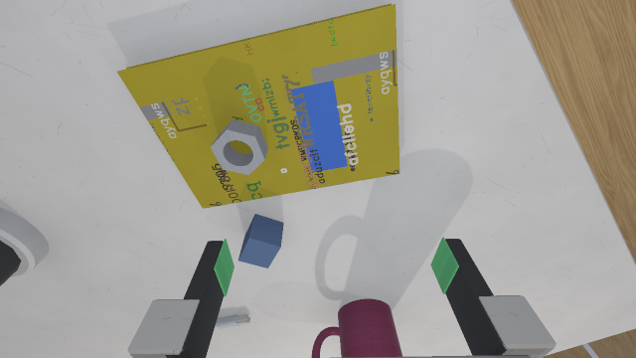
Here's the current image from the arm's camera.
Operator: The book at (293, 101) and the spot at pixel (541, 208): which is further from the camera?
1) the book at (293, 101) 2) the spot at pixel (541, 208)
Robot: 2) the spot at pixel (541, 208)
Operator: Pick the farther one: the mug at (363, 331) or the nut at (235, 157).
1) the mug 2) the nut
Robot: 1) the mug
Operator: what depth is the block at (261, 242) at
1) 22.6 cm 2) 32.7 cm
Robot: 1) 22.6 cm
Operator: How far does the plug at (232, 321) lie from the point of view of this shot?
1) 24.4 cm 2) 34.8 cm
Robot: 2) 34.8 cm
